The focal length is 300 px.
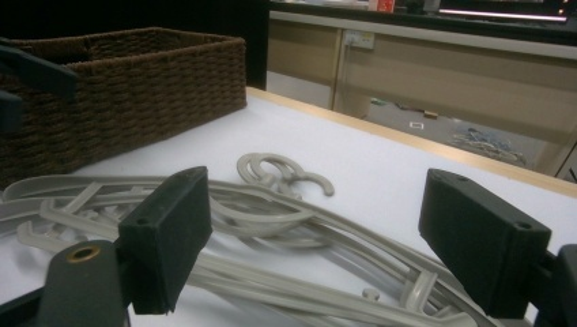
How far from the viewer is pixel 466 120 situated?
4.409ft

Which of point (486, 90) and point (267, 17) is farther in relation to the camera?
point (486, 90)

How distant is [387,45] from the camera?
1.37 metres

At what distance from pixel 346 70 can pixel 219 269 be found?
1.46m

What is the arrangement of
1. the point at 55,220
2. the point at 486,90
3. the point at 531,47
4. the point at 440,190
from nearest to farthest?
1. the point at 440,190
2. the point at 55,220
3. the point at 531,47
4. the point at 486,90

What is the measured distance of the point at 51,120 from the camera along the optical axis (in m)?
0.32

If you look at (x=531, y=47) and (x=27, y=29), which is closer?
(x=27, y=29)

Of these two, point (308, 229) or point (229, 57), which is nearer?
point (308, 229)

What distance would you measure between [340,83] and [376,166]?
1.26m

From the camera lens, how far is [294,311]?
0.21 m

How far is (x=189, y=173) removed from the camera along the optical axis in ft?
0.30

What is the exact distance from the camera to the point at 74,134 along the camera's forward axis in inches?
13.42

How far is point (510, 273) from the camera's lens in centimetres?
6.8

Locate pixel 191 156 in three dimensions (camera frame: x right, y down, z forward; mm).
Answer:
(-131, -10, 402)

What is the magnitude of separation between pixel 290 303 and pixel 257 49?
3.801 feet

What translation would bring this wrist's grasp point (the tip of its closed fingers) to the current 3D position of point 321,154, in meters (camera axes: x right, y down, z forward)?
(0.039, -0.019, 0.306)

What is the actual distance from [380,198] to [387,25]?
3.978ft

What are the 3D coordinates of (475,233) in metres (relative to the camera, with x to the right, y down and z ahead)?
(0.048, 0.018, 0.076)

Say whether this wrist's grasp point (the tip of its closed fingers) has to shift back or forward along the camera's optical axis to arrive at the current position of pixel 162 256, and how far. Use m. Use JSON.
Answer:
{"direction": "back", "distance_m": 0.044}

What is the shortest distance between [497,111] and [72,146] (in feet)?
4.88

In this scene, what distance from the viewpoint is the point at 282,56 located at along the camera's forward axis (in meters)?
1.69

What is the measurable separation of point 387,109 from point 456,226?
2.04m

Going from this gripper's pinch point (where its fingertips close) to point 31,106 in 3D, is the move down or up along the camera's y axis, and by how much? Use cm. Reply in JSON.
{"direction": "up", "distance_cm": 6.5}

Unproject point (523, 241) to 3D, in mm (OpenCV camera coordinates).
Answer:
(52, 17, 65)

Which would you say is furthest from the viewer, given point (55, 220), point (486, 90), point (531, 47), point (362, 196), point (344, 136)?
point (486, 90)

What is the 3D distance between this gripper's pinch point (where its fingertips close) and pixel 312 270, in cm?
15.7

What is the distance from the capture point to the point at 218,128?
0.48 metres
